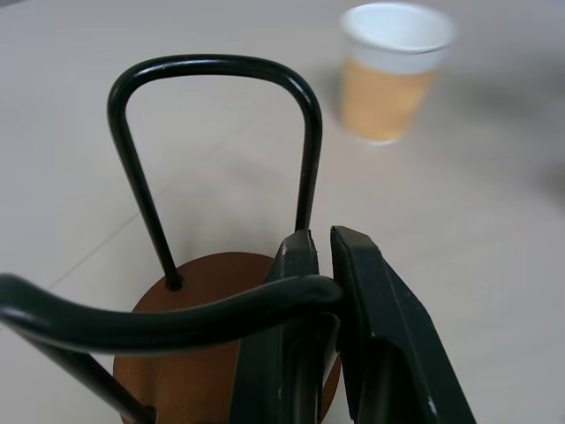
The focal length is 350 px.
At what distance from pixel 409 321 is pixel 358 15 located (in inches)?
9.73

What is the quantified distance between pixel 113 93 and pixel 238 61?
0.036m

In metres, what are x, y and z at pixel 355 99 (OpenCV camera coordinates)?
(0.055, -0.087, 0.265)

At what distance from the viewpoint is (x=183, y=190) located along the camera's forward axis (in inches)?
9.95

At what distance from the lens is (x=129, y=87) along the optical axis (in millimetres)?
94

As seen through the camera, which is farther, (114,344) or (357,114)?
(357,114)

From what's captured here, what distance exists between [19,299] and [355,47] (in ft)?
0.789

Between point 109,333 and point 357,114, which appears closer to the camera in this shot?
point 109,333

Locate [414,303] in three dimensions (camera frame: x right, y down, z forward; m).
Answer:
(0.025, 0.017, 0.066)

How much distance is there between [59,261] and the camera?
0.218m

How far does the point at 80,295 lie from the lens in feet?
0.663

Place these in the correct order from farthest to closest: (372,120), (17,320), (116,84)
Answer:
(372,120), (116,84), (17,320)

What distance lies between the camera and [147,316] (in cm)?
6.1

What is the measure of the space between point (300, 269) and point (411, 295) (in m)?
0.022

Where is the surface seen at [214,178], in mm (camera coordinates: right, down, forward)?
(-51, -26, 261)

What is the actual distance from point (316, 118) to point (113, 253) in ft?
0.583

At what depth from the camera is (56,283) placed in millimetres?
209

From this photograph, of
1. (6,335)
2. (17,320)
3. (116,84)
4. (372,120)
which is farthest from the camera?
(372,120)

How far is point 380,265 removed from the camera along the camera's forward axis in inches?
2.85

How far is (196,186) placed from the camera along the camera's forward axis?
0.838ft

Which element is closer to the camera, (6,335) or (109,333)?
(109,333)

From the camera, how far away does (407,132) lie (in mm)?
299

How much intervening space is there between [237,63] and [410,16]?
0.210 m
